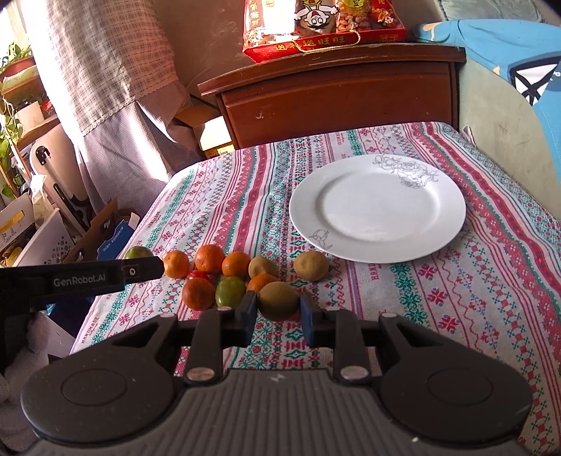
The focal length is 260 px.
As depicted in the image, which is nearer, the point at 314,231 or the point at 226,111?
the point at 314,231

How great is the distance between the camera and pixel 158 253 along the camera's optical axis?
333mm

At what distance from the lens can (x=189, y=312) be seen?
0.796ft

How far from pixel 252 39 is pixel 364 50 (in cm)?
33.4

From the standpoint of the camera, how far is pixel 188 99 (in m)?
0.687

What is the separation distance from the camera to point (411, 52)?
0.311m

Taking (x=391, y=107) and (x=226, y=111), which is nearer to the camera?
(x=391, y=107)

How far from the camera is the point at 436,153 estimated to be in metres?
0.335

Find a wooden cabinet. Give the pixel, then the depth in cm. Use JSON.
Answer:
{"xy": [337, 95], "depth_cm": 40.6}

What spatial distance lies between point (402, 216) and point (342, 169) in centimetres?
12.1

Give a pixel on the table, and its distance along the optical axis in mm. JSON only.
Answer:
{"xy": [456, 298], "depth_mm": 173}

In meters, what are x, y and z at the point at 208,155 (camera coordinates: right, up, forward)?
(-0.188, 0.219, 0.675)

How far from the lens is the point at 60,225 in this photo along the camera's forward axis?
22.29 inches

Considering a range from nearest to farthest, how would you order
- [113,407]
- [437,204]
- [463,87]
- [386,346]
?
[113,407]
[386,346]
[437,204]
[463,87]

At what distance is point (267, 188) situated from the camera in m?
0.375

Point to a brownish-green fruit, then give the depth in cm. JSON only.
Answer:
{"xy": [279, 301], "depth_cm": 13.8}

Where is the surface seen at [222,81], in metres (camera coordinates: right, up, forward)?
(-0.098, 0.277, 0.403)

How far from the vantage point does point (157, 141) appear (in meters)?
0.583

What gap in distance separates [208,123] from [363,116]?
1.267 ft

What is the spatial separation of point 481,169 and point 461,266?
0.599 ft
